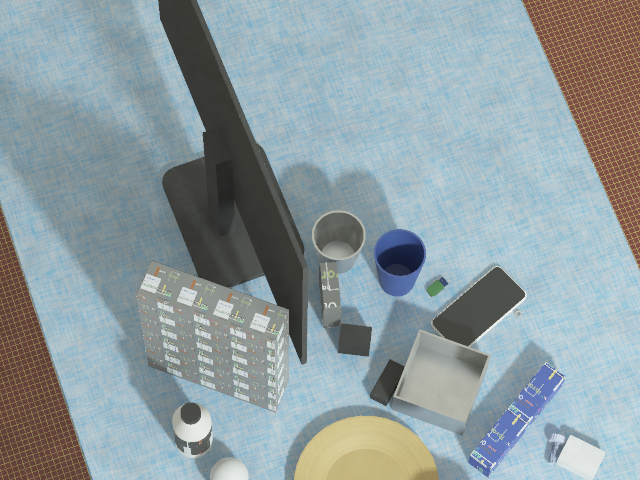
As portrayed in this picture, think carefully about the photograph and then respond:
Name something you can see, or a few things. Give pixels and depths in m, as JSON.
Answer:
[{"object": "monitor", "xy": [233, 184], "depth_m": 3.533}, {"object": "block", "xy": [354, 340], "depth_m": 3.591}]

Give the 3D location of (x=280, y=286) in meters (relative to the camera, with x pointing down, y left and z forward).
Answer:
(0.067, 0.057, 3.417)

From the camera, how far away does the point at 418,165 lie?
147.48 inches

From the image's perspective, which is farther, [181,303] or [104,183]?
[104,183]

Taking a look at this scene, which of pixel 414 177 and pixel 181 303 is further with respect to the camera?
pixel 414 177

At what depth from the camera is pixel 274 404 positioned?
139.83 inches

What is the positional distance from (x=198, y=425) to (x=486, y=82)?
2.512 ft

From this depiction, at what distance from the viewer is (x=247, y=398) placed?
3574 mm

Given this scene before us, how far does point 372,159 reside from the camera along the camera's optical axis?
12.300ft

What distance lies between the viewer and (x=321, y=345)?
362.9 centimetres

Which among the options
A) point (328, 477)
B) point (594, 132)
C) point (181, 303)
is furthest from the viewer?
point (594, 132)

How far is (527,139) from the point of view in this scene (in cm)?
376.6

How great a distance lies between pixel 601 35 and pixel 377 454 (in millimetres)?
1327

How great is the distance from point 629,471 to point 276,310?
626 millimetres

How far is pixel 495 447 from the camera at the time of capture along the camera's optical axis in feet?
11.563

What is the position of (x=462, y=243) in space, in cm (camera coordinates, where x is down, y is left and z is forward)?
(0.5, -22.2, 369.6)

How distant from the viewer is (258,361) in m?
3.399

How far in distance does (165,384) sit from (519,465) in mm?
548
